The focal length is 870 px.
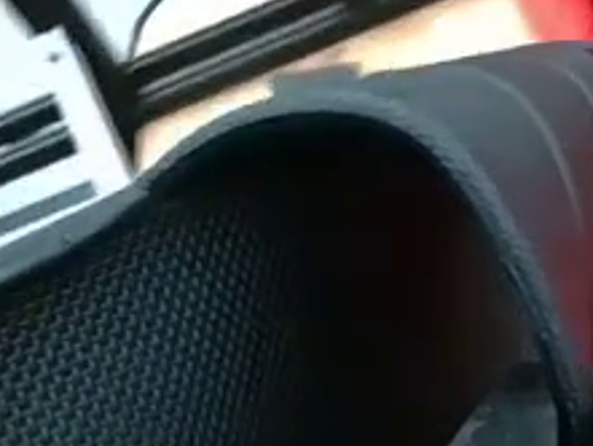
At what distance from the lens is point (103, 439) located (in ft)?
0.381

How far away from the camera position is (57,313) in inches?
4.52

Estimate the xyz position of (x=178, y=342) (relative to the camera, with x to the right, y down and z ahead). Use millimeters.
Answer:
(-15, 16, 120)

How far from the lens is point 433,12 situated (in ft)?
2.304

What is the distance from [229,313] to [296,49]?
2.072 feet

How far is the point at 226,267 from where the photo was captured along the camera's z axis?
0.401ft

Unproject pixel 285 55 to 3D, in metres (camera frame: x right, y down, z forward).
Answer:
(-0.005, -0.139, 0.739)

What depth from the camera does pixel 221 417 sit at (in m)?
0.123

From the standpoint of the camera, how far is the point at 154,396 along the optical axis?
0.119m

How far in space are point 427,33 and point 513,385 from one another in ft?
2.046

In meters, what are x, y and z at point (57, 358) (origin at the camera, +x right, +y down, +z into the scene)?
(-0.028, 0.017, 0.114)

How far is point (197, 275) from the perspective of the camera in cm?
12.1

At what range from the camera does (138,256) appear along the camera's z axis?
11.9 cm

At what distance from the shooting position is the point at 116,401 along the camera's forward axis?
0.383 ft
